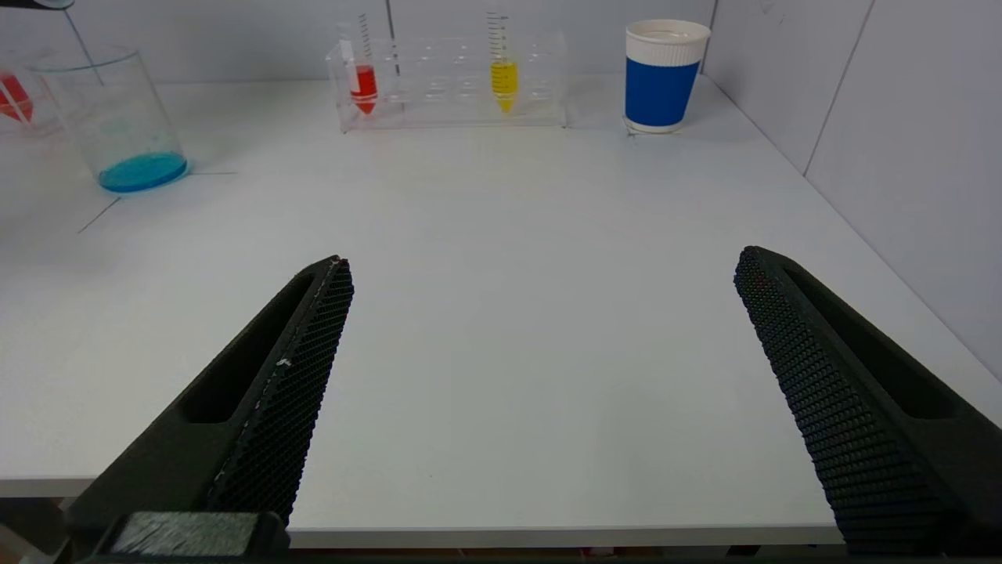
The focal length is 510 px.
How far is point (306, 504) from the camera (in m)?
0.221
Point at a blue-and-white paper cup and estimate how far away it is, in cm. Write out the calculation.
Position in the image: (666, 41)
Edge pixels: (626, 75), (695, 77)
Size in pixels = √((695 − 626)² + (77 − 75)²) = 69 px
True size ≈ 6.3 cm
Depth = focal length × true size / size in pixels = 510 × 6.3 / 69 = 46.6 cm
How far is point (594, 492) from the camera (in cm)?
22.2
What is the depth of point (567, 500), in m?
0.219
